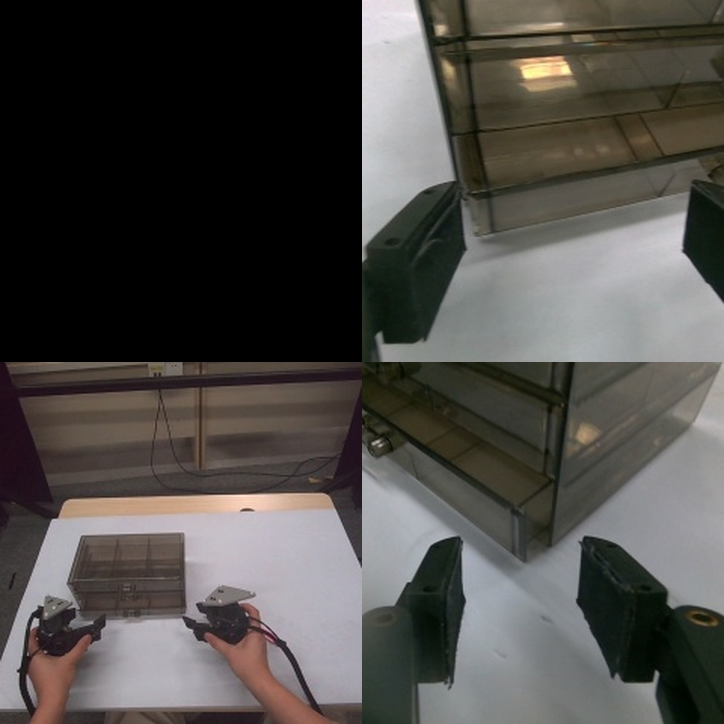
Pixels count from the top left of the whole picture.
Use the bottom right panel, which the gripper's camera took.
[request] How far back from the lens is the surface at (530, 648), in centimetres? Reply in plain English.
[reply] The range from the camera to the surface at (530, 648) is 12.4 centimetres.
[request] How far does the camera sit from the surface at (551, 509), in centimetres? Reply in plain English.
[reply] The surface at (551, 509) has a depth from the camera of 13.3 centimetres.
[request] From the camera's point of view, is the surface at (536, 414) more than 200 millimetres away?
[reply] No.
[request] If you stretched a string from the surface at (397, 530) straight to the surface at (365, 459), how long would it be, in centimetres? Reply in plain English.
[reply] From the surface at (397, 530) to the surface at (365, 459) it is 6.6 centimetres.
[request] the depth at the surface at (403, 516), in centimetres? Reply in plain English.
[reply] The surface at (403, 516) appears at a camera distance of 16.0 centimetres.
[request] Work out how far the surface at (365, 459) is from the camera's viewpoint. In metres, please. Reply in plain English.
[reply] From where the picture was taken, the surface at (365, 459) is about 0.187 metres away.
